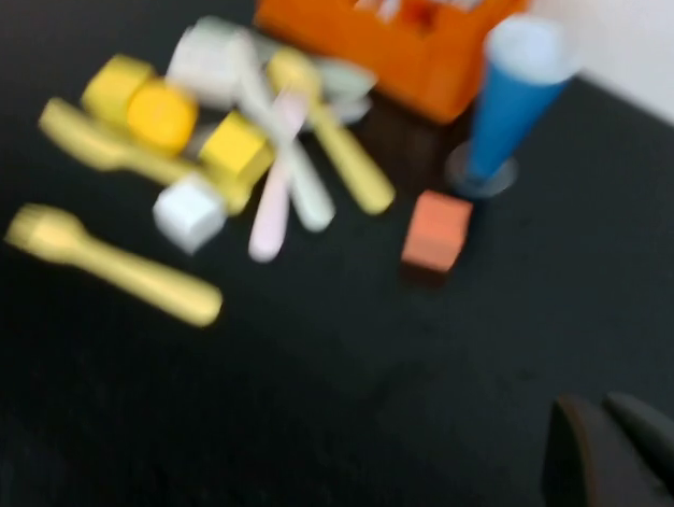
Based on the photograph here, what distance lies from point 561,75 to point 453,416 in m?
0.229

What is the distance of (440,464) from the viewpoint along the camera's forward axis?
41.0 centimetres

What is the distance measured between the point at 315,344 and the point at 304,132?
187 millimetres

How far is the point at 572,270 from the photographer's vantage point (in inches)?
19.31

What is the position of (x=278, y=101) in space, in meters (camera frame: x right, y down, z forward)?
(-0.047, -0.123, 0.534)

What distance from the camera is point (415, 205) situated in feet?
1.672

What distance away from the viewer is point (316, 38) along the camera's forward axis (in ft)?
1.887

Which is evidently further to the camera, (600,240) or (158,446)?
(600,240)

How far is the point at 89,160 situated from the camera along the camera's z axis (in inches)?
19.17

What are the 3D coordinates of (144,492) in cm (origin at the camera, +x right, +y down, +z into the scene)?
(-11.3, 14.1, 38.5)

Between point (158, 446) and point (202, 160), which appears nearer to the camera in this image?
point (158, 446)

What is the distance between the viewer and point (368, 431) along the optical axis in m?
0.416

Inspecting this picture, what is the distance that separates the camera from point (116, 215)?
0.468 meters

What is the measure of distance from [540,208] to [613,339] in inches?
4.57

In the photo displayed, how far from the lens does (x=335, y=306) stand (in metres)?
0.455

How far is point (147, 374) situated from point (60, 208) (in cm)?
14.0

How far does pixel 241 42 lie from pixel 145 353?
27.5 centimetres

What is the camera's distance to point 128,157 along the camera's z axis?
1.591 feet

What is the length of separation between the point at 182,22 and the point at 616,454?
0.556m

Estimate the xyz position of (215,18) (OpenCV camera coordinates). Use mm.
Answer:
(-106, -205, 579)
